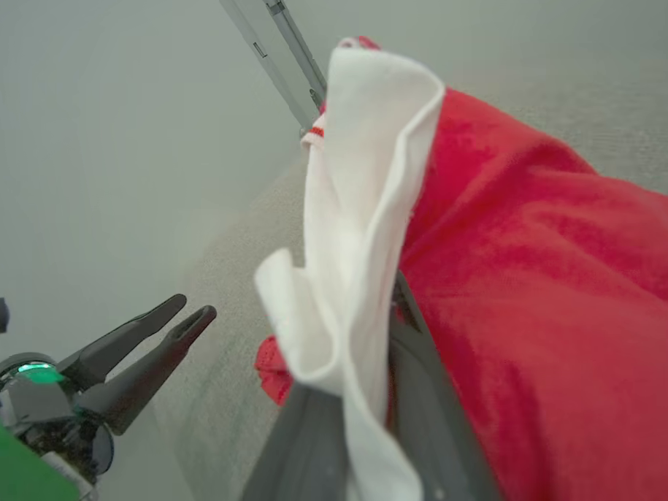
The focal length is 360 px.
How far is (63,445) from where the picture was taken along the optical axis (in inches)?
7.34

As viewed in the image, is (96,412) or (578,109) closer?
(96,412)

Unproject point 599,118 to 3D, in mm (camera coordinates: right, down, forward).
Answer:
(195, -97, 246)

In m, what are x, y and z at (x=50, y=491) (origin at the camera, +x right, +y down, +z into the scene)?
(-0.134, 0.114, 0.170)

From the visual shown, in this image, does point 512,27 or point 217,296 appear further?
point 512,27

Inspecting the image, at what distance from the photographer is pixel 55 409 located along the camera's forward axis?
0.640 feet

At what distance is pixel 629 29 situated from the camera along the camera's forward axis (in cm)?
48.6

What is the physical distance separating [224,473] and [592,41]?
2.427 ft

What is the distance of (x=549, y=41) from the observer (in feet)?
1.894

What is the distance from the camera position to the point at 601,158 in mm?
217

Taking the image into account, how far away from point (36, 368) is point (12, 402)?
1.39 inches

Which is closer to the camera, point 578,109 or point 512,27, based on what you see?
point 578,109

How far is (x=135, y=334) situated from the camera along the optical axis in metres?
0.256

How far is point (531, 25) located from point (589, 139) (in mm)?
491

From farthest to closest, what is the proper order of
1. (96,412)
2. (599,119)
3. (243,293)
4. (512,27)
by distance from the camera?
(512,27) > (243,293) > (599,119) > (96,412)

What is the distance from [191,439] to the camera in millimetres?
253

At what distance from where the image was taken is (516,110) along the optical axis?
0.312m

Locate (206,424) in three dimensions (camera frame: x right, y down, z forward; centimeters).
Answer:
(-8.8, 12.0, 25.1)

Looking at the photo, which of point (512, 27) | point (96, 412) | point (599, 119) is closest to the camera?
point (96, 412)

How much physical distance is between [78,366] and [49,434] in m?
0.051

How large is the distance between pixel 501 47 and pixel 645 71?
17.56 inches

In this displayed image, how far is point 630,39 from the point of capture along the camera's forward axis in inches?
19.44

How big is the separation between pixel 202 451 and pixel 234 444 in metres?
0.029
